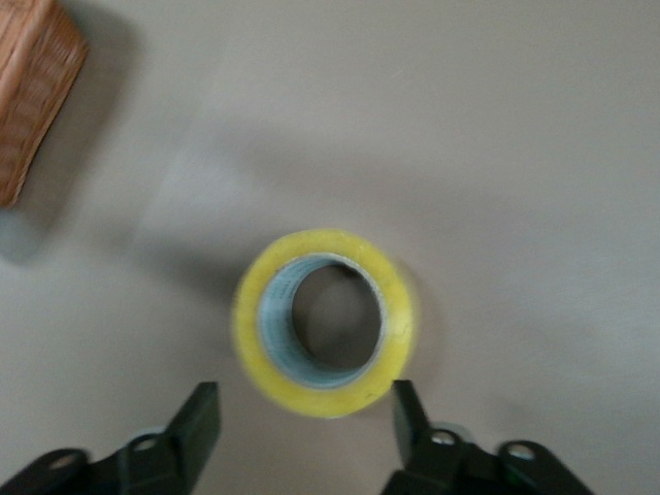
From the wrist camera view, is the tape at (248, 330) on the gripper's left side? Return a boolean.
true

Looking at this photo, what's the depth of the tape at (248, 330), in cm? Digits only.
23.1

